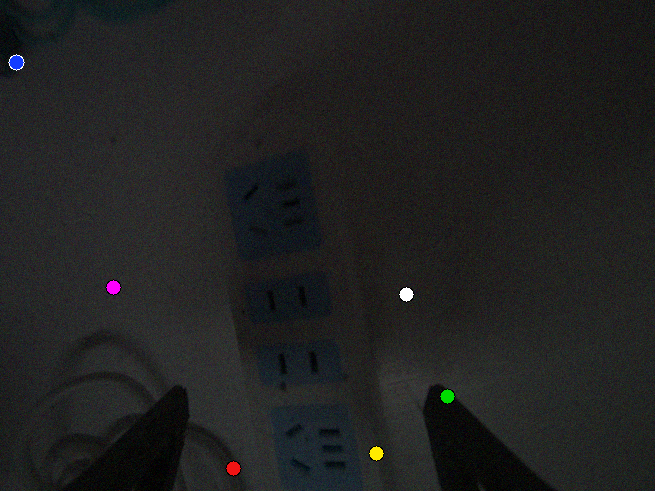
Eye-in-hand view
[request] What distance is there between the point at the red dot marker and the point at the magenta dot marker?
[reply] 11.8 centimetres
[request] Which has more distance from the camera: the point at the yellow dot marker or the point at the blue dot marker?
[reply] the point at the blue dot marker
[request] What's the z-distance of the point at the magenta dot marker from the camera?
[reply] 15.2 centimetres
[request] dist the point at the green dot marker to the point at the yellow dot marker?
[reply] 4.5 centimetres
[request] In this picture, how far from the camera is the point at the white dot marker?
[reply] 12.7 centimetres
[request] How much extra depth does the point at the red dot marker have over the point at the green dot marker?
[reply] 6.0 centimetres
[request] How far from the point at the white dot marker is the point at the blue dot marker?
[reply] 25.0 centimetres
